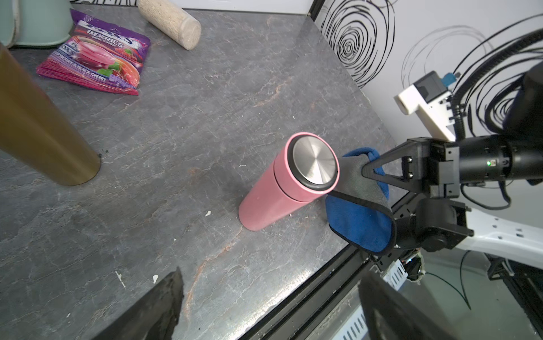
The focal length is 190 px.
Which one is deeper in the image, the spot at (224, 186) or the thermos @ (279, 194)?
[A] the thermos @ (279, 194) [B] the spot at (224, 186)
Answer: B
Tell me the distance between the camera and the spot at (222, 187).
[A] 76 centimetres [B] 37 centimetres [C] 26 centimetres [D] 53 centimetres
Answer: B
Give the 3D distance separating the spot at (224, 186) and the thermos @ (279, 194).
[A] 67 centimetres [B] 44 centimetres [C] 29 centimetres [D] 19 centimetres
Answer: D
